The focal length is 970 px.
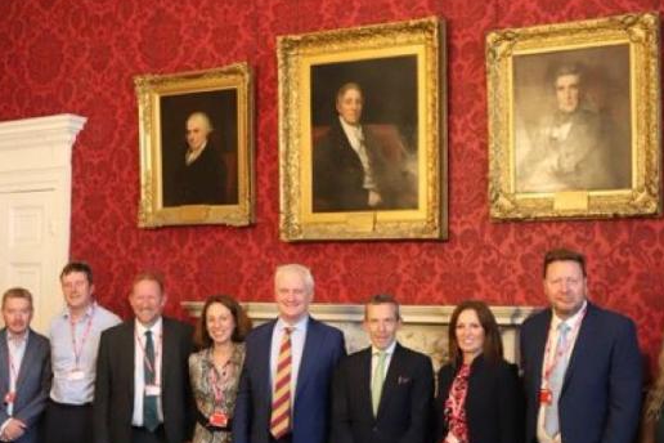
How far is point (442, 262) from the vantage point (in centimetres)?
561

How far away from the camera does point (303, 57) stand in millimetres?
6084

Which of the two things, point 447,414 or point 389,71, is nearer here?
point 447,414

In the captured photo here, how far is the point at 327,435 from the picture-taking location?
4783 mm

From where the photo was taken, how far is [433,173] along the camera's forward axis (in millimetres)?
5578

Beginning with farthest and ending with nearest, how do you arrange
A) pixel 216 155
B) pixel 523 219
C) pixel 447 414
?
1. pixel 216 155
2. pixel 523 219
3. pixel 447 414

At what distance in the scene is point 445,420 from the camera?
4.45 meters

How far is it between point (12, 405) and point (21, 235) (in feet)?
6.87

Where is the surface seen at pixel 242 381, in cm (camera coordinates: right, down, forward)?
(-44, 80, 484)

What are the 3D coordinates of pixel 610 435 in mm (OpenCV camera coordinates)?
(1183, 910, 4058)

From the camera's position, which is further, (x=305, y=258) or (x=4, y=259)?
(x=4, y=259)

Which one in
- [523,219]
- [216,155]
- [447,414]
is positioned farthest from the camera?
[216,155]

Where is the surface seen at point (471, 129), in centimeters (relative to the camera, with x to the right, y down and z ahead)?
(80, -53, 554)

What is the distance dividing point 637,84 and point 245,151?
255cm

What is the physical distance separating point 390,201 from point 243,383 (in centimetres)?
152

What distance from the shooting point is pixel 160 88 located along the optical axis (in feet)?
22.0

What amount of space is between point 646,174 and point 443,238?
1.22 m

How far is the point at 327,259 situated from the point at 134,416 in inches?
61.6

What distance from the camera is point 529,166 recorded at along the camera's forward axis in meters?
5.29

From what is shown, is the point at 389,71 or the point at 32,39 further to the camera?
the point at 32,39

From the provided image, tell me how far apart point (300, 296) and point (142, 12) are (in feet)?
9.93

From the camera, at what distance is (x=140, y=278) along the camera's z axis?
5.27 metres

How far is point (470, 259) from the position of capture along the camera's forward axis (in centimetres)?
551
